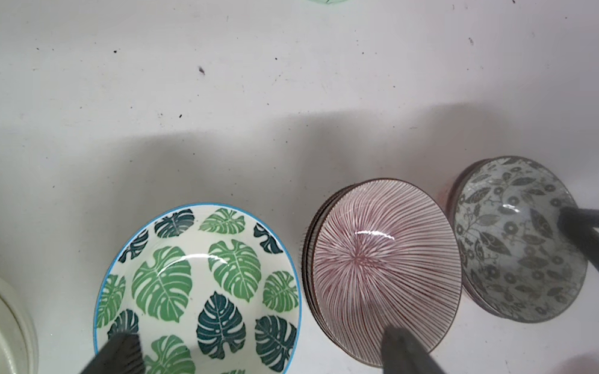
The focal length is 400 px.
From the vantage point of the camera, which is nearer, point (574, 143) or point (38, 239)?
point (38, 239)

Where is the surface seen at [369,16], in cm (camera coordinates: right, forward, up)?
(6.8, 39.2, 16.0)

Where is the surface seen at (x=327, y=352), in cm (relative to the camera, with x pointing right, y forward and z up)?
(2.0, 35.0, -12.0)

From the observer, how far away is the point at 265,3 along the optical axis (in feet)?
1.155

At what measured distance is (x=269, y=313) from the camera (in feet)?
0.945

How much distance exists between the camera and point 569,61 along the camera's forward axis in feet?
1.601

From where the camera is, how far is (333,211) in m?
0.284

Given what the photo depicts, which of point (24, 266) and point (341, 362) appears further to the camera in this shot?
point (341, 362)

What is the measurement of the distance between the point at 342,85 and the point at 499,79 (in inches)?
7.46

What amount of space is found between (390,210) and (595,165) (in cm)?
31.5

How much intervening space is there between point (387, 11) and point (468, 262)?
23.3cm

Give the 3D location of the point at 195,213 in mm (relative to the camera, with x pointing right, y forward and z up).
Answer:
(-66, 255, -14)

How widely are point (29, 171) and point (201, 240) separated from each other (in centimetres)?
13.2

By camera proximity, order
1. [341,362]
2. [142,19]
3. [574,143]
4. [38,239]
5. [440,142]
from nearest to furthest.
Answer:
[38,239] < [142,19] < [341,362] < [440,142] < [574,143]

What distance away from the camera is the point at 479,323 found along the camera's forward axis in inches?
15.96

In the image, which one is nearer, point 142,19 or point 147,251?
point 147,251

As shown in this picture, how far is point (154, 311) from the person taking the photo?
0.913 ft

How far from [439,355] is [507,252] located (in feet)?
0.334

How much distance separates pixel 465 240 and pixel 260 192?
0.603 feet

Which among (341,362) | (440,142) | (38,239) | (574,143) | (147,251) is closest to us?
(147,251)

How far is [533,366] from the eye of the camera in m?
0.422

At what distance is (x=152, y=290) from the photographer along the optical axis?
0.910 ft

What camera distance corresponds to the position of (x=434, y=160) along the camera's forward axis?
405mm
